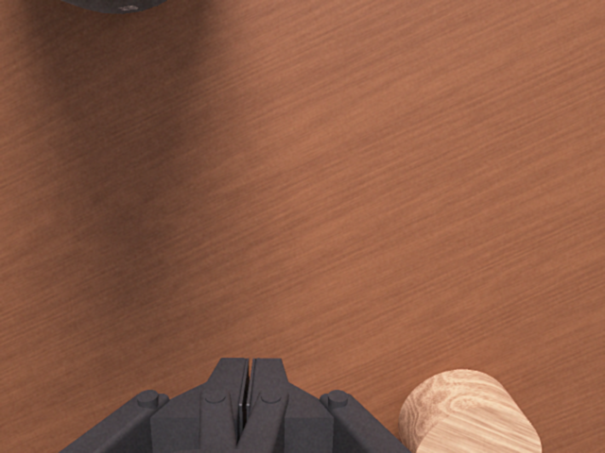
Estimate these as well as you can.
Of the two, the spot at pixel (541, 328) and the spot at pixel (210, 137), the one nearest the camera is the spot at pixel (210, 137).
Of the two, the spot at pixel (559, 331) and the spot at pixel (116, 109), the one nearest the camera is the spot at pixel (116, 109).
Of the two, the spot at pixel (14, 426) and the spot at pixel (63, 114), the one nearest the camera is the spot at pixel (63, 114).
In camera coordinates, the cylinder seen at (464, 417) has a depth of 7in.
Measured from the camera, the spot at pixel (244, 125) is 7in away.
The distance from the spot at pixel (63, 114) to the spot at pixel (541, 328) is 8in.
